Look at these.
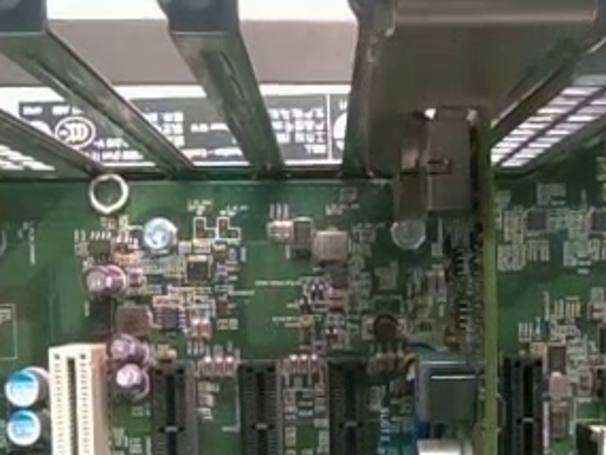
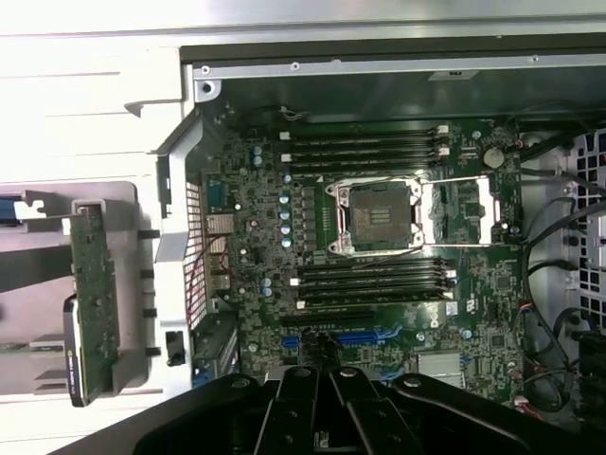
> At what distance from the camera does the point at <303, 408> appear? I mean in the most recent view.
8.7 centimeters
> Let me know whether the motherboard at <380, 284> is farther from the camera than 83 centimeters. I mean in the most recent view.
nope
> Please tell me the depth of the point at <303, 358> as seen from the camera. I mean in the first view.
19.8 centimeters
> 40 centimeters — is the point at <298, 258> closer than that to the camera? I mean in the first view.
yep
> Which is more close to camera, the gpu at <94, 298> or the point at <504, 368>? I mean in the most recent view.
the gpu at <94, 298>
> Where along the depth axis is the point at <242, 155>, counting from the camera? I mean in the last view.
35.5 centimeters
